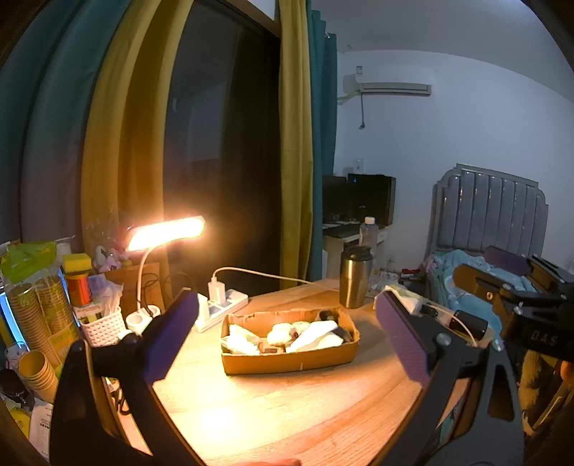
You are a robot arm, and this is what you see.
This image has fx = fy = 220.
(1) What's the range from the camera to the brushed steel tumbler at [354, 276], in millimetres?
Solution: About 548 mm.
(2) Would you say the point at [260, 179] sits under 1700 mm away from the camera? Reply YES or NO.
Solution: YES
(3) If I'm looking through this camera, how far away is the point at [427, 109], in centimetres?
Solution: Estimated at 159.9 cm.
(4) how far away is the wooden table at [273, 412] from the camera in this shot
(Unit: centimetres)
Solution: Roughly 26.3 cm.
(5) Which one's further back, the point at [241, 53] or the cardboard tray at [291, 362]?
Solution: The point at [241, 53].
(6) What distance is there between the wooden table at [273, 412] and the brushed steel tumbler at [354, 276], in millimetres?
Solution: Estimated: 390 mm.
